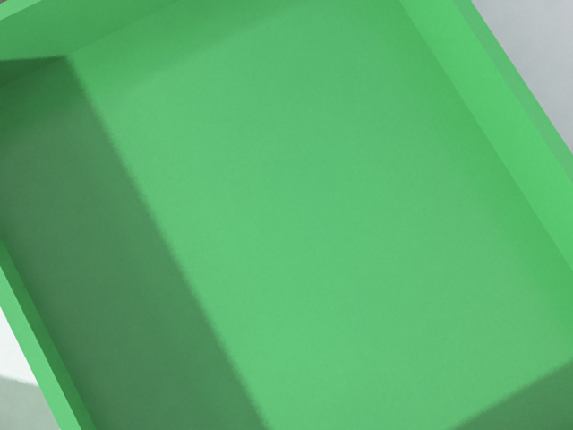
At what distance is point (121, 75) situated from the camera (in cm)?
46.0

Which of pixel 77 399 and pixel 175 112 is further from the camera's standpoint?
pixel 175 112

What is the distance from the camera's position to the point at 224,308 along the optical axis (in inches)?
17.04

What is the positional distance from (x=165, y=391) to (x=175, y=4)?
0.16 m

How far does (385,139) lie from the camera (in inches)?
17.83

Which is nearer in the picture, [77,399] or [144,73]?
[77,399]

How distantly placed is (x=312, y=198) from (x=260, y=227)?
23 millimetres

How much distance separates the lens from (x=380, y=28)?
0.47m

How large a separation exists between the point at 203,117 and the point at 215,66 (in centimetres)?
2.2

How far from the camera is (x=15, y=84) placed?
0.46m

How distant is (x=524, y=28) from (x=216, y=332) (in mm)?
178

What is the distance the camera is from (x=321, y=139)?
0.45 m

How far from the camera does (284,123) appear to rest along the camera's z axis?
0.46 m

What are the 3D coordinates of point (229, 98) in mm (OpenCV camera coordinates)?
(-23, -47, 457)

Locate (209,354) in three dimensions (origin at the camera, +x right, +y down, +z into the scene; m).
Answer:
(-0.029, 0.052, 0.428)

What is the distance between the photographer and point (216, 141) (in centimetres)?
45.2

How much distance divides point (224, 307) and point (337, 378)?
50 millimetres

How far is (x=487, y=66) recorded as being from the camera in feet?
1.37

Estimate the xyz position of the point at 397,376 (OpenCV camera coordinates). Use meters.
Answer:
(0.041, 0.060, 0.426)

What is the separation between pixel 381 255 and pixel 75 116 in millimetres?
134
